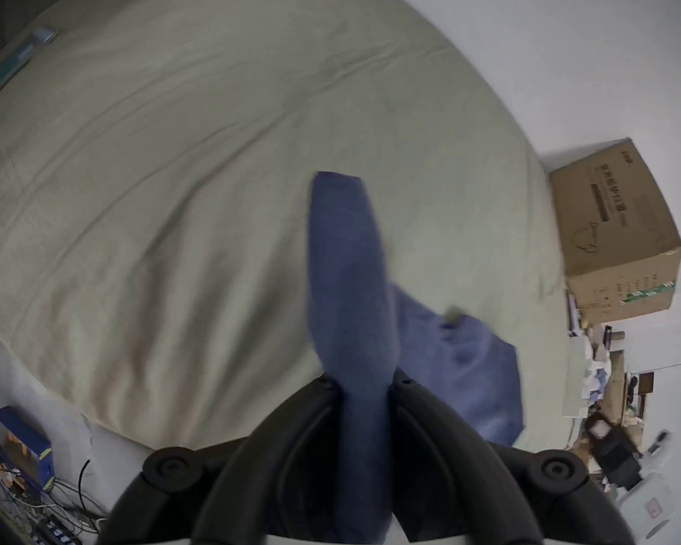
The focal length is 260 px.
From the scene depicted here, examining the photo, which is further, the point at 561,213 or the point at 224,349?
the point at 561,213

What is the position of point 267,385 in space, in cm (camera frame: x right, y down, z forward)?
(-5.6, 8.6, 17.9)

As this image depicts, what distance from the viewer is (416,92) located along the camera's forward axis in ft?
1.178

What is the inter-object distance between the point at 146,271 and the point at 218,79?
19.4 centimetres

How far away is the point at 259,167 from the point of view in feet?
0.666

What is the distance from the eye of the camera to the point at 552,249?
0.625 m

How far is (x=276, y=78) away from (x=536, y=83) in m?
1.022

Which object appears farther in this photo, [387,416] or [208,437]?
[208,437]

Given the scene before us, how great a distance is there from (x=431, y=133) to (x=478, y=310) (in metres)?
0.285

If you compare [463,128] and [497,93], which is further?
[497,93]

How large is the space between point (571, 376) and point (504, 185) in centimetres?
66.5

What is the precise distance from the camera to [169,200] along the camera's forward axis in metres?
0.161

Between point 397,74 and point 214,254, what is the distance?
406 mm

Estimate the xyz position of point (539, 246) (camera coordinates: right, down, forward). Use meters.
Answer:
(0.526, -0.062, 0.538)

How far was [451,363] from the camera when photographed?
26.3 centimetres

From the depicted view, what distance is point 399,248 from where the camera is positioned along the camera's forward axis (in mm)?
267

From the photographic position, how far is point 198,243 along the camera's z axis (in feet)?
0.558

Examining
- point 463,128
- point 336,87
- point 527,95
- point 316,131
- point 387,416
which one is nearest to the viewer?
point 387,416

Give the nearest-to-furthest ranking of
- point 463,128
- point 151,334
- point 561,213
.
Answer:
point 151,334, point 463,128, point 561,213

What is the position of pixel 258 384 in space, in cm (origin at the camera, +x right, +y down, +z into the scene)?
(-6.2, 8.4, 17.6)

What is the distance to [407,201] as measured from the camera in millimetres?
287

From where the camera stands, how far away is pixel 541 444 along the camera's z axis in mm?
421

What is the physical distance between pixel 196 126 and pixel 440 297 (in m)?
0.312
